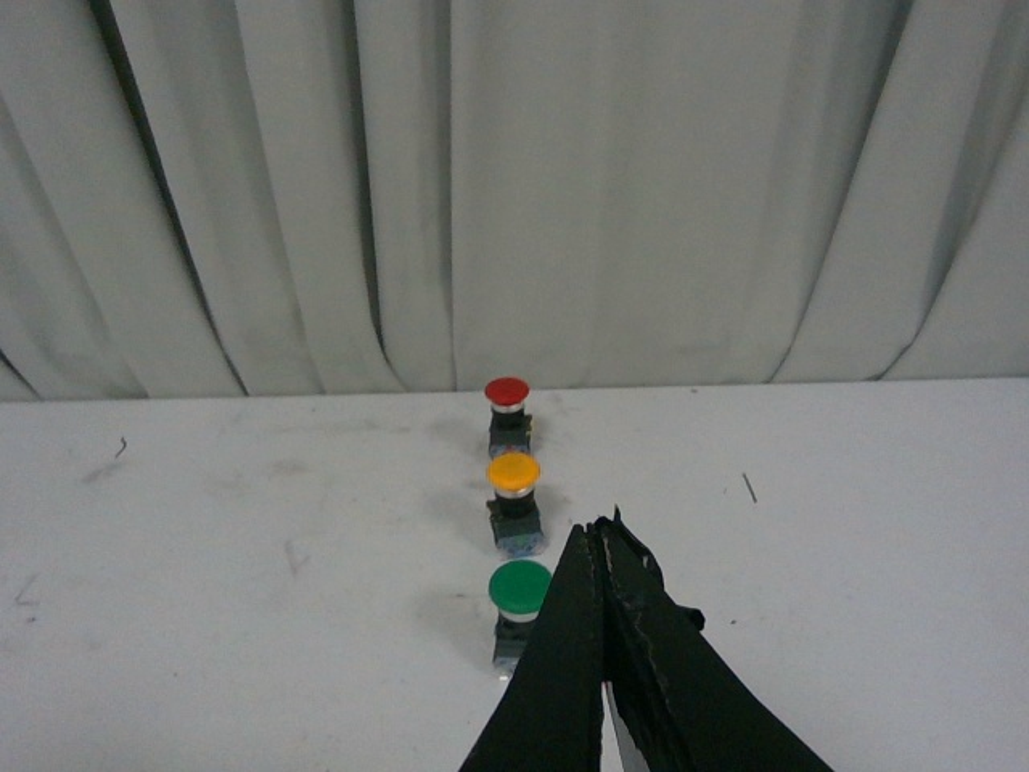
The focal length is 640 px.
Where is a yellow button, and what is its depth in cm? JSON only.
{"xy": [512, 473], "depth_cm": 45.4}
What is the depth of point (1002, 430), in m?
0.60
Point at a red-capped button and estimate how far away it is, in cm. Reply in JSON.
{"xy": [505, 393], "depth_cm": 54.9}
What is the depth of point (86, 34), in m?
0.48
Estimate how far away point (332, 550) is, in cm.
50.4
